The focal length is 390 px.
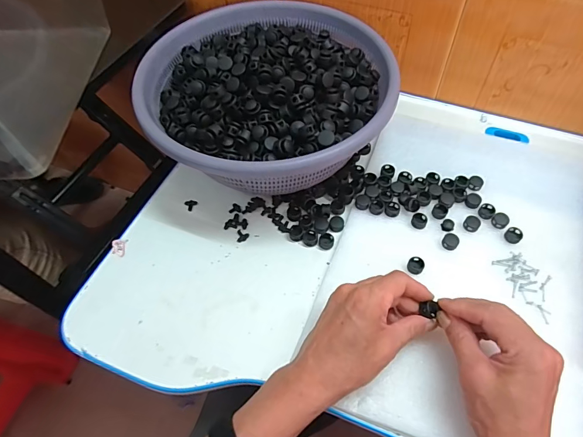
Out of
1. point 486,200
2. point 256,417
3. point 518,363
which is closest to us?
point 518,363

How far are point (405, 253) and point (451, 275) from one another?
0.052 m

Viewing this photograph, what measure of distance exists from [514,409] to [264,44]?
0.439m

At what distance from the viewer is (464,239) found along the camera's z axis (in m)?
0.418

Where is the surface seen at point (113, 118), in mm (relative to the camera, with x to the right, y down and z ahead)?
(-280, -159, 628)

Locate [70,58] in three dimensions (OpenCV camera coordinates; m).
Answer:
(-0.254, -0.185, 0.460)

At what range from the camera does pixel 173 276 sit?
17.06 inches

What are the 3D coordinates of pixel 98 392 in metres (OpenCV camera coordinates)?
(-0.488, 0.442, 1.026)

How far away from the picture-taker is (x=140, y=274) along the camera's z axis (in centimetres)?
43.7

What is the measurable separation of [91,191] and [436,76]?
44.33 inches

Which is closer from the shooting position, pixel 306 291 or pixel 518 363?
pixel 518 363

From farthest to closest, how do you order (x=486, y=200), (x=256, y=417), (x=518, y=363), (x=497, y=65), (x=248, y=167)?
(x=497, y=65)
(x=486, y=200)
(x=248, y=167)
(x=256, y=417)
(x=518, y=363)

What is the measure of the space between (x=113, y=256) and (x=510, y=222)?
447mm

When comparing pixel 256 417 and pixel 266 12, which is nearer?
pixel 256 417

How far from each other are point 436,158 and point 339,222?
6.02 inches

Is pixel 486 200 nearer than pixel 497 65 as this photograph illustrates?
Yes

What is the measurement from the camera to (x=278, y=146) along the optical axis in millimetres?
377

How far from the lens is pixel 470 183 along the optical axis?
449mm

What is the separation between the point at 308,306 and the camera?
15.63 inches

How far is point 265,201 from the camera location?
1.554 feet

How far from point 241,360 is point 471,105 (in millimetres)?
461

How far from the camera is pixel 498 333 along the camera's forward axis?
0.942 feet

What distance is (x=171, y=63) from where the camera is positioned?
492 mm
